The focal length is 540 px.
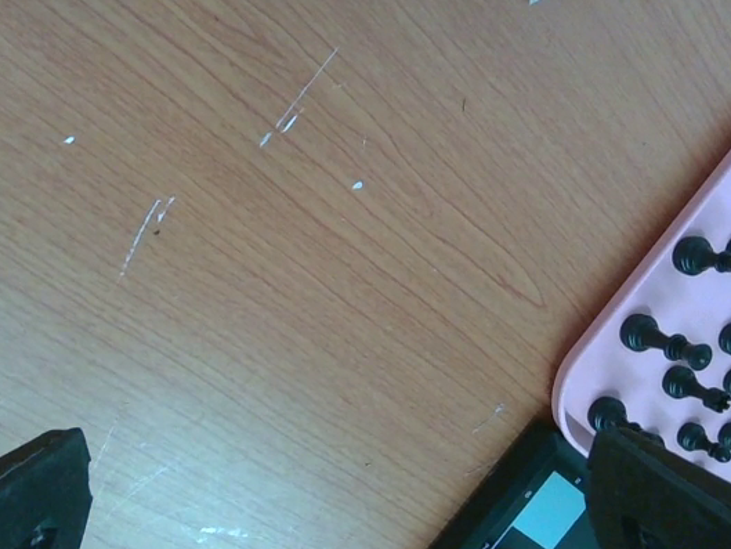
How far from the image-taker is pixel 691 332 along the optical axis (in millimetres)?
287

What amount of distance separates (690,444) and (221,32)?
1.000 feet

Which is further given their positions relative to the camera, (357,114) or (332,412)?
(332,412)

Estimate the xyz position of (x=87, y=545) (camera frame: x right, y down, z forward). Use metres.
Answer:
(-0.108, 0.106, 0.204)

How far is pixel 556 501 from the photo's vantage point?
265mm

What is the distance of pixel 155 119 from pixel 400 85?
0.092 m

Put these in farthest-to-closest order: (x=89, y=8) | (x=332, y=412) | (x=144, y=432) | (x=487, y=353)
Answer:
(x=487, y=353) → (x=332, y=412) → (x=144, y=432) → (x=89, y=8)

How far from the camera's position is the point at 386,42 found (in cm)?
20.4

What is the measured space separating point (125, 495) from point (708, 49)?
0.320 m

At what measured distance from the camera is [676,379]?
11.17 inches

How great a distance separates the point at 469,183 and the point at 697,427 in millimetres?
193

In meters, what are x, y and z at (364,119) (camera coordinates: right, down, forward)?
(-0.001, -0.059, 0.207)

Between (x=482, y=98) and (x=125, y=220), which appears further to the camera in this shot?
(x=482, y=98)

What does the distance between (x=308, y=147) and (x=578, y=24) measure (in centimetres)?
12.8

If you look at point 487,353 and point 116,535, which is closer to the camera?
point 116,535

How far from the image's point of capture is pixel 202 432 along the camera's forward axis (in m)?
0.212

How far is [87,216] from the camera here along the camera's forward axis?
180 mm

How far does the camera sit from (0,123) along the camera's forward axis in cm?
16.5

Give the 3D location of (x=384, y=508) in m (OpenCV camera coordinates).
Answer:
(0.009, 0.108, 0.252)

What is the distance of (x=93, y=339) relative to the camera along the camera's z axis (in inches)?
7.45

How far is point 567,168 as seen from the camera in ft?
0.801

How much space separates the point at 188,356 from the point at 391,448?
102 millimetres

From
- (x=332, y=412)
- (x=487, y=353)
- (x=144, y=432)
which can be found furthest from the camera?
(x=487, y=353)
